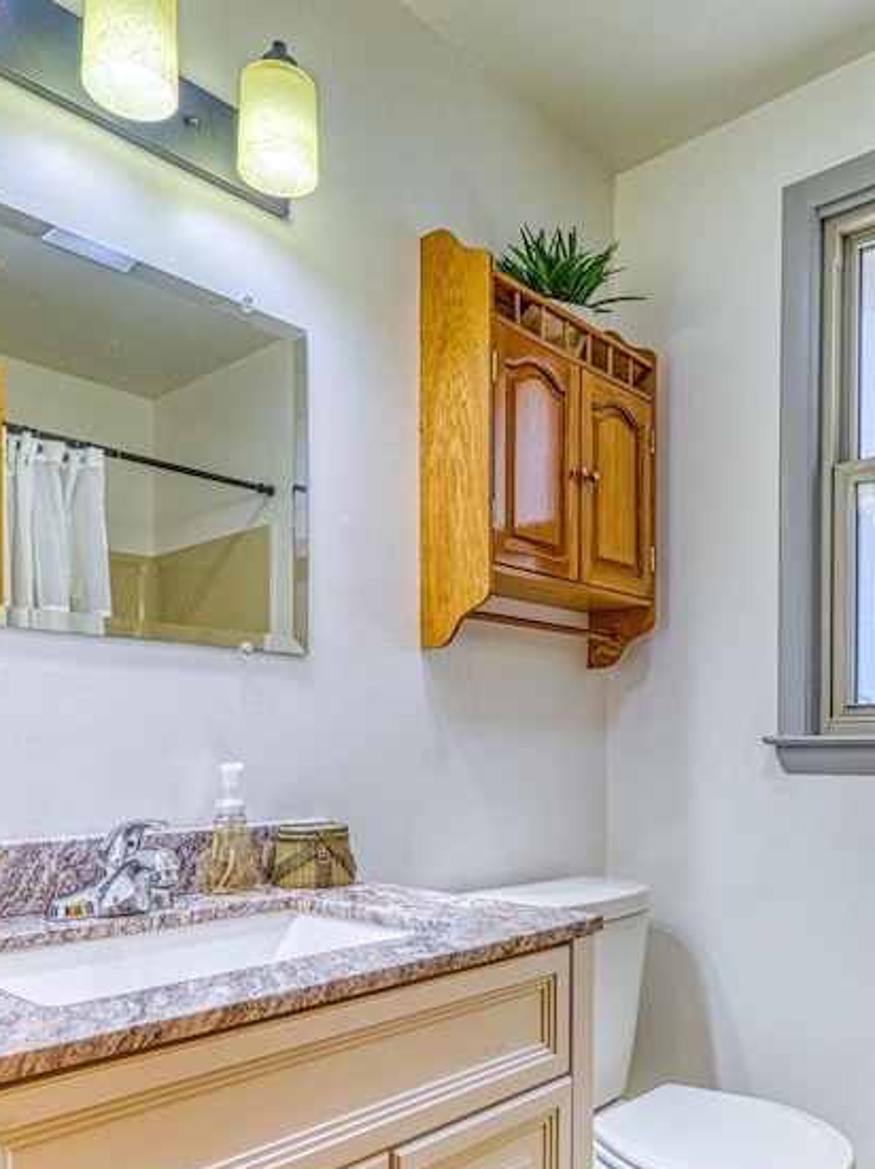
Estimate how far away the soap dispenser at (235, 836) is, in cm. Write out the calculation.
Opposite edges: (232, 762), (231, 894)
Actual size ≈ 19.2 cm
Size in pixels = √((232 − 231)² + (894 − 762)²) = 132 px
Focal length ≈ 930 px
Depth = focal length × actual size / size in pixels = 930 × 19.2 / 132 = 135.3 cm
